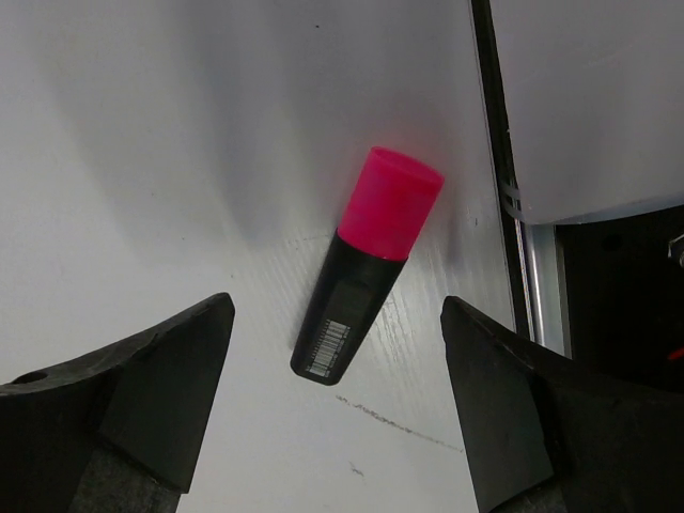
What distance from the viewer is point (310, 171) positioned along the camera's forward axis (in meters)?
0.149

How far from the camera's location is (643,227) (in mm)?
137

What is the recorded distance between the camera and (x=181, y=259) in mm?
174

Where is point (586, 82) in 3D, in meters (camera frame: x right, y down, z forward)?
(0.067, -0.049, 0.118)

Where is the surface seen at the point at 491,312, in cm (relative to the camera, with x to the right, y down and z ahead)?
(5.6, 2.3, 16.8)

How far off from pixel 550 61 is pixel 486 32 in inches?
0.80

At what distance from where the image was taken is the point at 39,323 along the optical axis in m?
0.202

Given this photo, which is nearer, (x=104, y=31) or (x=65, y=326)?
(x=104, y=31)

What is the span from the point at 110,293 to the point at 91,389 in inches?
5.18

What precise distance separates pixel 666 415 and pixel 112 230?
7.26 inches

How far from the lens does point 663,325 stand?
153 millimetres

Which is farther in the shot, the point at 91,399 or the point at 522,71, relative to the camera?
the point at 522,71

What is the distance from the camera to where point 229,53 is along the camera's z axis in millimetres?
134

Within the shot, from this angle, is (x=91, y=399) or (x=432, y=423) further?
(x=432, y=423)

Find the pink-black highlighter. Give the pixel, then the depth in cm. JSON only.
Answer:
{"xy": [363, 279], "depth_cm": 14.9}

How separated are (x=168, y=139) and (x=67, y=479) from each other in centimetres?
11.5

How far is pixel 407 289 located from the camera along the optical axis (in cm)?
16.7

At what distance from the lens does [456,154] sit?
0.460ft
